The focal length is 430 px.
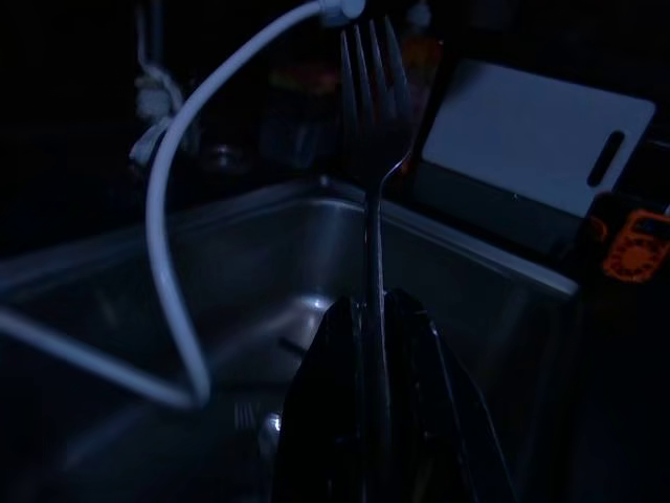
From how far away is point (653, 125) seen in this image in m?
0.59

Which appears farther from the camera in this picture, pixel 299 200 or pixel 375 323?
pixel 299 200

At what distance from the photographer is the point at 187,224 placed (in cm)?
43.8

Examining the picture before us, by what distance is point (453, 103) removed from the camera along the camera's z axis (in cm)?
70.9

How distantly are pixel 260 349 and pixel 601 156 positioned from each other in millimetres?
563

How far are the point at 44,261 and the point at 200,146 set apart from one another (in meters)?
0.24

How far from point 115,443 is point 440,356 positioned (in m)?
0.45

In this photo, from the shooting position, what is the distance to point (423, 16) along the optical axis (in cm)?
56.7

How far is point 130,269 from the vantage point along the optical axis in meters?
0.38

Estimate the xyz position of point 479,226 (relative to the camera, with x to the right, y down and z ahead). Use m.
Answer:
(0.181, -0.022, 0.571)

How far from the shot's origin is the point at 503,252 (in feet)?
1.75

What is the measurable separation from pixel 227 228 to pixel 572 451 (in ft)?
1.25

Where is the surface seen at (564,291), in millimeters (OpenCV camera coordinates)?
(253, 57, 488)

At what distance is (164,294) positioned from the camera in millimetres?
254

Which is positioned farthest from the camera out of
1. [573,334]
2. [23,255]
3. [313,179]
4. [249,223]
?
[313,179]

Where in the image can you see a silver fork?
(371, 127)

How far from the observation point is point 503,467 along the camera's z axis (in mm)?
62

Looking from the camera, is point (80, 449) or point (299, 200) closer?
point (80, 449)
